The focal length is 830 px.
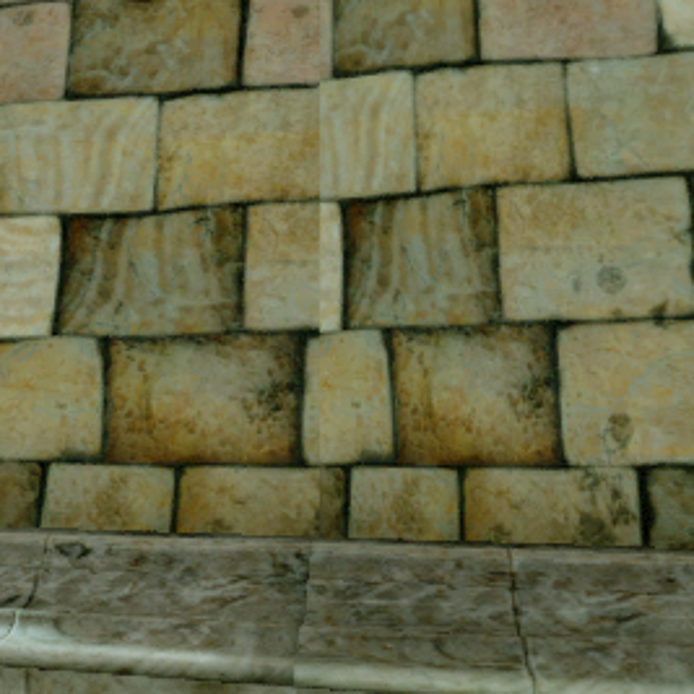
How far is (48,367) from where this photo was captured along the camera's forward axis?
6.60ft

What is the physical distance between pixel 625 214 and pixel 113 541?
134cm

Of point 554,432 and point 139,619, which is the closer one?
point 139,619

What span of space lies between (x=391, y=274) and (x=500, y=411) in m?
0.39

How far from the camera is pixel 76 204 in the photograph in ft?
6.85

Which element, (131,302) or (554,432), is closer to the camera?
(554,432)

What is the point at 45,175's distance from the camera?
83.2 inches

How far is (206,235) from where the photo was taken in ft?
6.68

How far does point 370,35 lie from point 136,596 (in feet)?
4.75

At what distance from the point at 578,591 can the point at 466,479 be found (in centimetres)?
33

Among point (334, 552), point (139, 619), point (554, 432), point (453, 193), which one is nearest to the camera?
point (139, 619)

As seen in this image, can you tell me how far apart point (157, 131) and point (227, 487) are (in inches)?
36.7

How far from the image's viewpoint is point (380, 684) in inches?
58.6

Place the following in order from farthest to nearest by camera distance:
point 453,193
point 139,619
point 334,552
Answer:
point 453,193 → point 334,552 → point 139,619

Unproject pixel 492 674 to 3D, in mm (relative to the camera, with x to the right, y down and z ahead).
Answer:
(229, 538, 1485)

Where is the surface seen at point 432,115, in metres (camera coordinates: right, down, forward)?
(0.20, -0.57, 2.03)

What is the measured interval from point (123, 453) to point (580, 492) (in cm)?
102

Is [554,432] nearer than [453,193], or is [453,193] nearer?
[554,432]

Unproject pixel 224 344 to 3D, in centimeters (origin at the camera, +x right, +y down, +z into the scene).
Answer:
(-30, -1, 198)

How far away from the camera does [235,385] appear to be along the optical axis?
6.42 ft

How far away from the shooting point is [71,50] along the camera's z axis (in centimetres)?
218

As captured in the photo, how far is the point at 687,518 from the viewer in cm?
181

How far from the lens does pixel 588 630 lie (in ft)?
5.26
